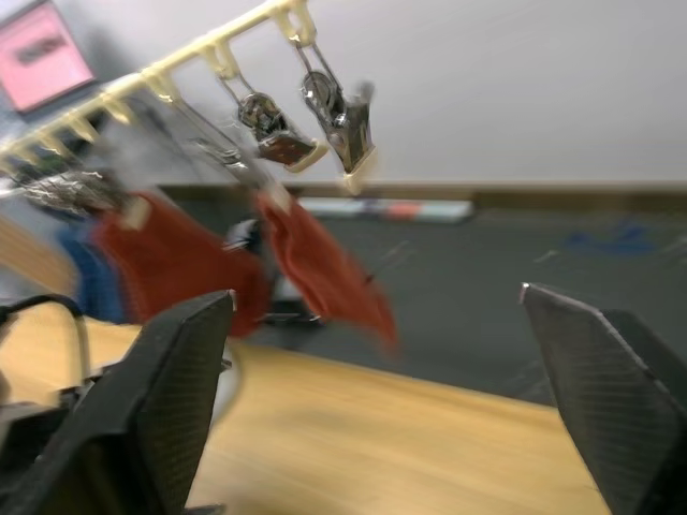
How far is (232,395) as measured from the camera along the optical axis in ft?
1.23

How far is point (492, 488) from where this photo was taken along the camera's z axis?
10.47 inches

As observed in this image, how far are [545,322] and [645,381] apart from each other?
0.104 ft

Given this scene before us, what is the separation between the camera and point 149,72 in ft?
0.73

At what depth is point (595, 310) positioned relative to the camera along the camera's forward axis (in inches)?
3.13

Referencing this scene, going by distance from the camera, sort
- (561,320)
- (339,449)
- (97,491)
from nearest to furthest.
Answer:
(97,491) < (561,320) < (339,449)

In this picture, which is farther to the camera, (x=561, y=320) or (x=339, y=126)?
(x=339, y=126)

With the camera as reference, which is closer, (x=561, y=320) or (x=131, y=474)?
(x=131, y=474)

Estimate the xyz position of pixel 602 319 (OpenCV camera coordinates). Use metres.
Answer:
(0.048, 0.012, 0.076)

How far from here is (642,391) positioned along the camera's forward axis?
0.214ft

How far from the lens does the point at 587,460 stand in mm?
79

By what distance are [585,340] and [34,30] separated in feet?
4.47

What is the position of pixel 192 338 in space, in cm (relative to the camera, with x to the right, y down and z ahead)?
(-2.8, 1.5, 7.7)

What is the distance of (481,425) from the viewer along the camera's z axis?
29.2cm

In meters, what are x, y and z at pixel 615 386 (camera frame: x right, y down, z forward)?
(0.046, 0.023, 0.071)

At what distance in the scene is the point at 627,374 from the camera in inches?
2.70

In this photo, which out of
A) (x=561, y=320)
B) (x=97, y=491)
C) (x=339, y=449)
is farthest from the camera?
(x=339, y=449)

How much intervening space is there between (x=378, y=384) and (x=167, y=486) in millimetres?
289

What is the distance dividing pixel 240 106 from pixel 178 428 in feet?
0.59

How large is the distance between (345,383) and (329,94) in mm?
233

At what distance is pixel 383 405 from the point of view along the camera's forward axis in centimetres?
32.8

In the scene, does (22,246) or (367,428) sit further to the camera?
(22,246)
